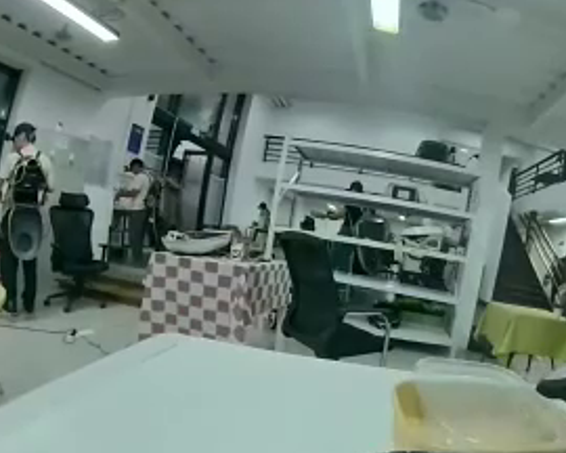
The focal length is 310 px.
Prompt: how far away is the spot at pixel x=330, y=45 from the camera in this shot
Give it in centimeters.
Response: Looks like 334.6 cm.

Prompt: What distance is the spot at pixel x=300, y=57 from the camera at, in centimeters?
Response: 376.3 cm.

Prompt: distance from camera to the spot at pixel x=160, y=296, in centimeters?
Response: Depth: 199.2 cm.

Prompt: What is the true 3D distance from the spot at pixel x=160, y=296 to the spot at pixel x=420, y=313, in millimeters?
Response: I get 2847 mm.

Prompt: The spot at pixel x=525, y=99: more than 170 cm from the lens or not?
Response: Yes

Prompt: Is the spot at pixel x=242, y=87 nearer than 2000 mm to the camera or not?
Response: No

